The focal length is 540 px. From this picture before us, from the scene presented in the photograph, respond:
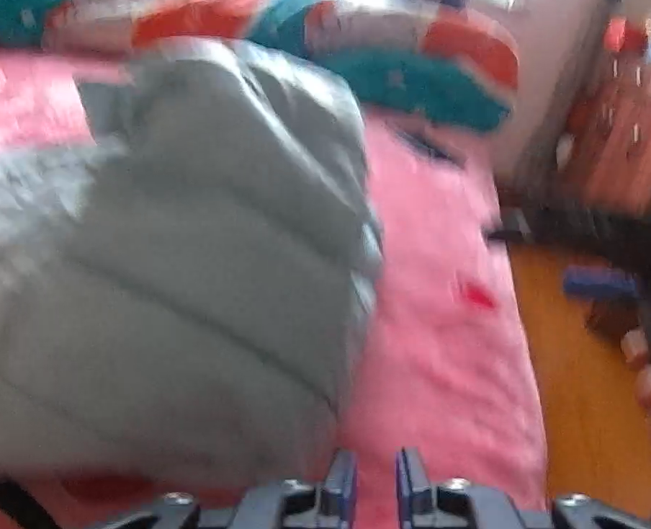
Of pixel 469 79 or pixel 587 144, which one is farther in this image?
pixel 587 144

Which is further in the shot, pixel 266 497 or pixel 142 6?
pixel 142 6

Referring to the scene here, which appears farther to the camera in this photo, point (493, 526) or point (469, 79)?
point (469, 79)

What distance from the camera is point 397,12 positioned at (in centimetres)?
95.4

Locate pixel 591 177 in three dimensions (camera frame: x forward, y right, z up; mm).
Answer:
(1702, 917, 327)

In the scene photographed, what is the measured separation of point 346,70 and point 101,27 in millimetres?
497

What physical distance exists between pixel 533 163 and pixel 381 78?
1.767m

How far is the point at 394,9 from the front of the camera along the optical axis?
3.144 ft

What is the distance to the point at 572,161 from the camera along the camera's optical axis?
6.399ft

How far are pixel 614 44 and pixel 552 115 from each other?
64.6cm

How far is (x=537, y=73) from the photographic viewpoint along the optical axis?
2275mm

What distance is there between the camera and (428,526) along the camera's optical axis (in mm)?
92

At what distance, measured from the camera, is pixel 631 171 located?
1.410 meters

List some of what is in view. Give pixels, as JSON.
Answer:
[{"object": "pale grey-green puffer jacket", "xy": [153, 277]}, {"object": "pink bed", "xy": [441, 334]}]

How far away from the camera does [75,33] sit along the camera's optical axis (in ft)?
3.053

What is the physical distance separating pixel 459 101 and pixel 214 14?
1.645ft

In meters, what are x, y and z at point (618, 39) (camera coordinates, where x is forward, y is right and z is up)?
(1.661, 1.050, 0.876)

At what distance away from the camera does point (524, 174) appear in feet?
8.087
